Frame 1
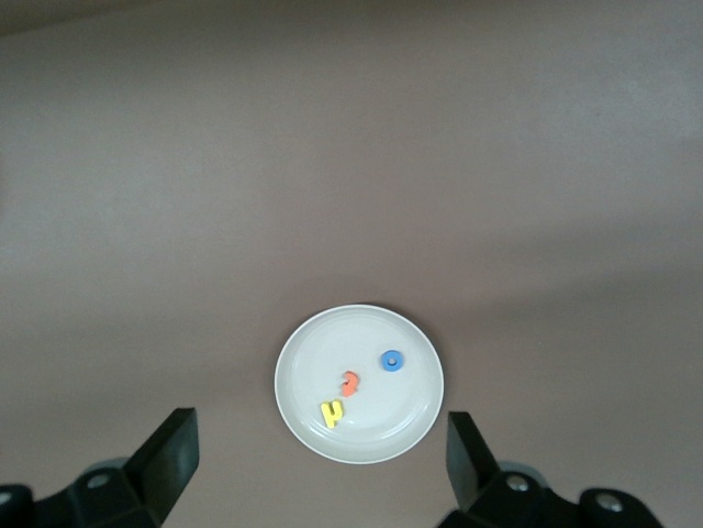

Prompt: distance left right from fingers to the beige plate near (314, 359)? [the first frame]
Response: left 3.4 cm

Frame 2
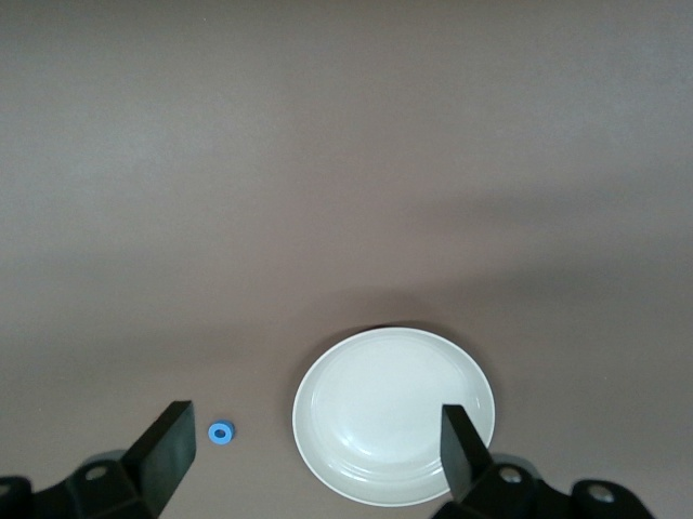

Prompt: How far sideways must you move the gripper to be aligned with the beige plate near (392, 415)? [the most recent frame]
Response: right 5.8 cm

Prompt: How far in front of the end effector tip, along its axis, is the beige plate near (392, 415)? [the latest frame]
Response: about 25.2 cm

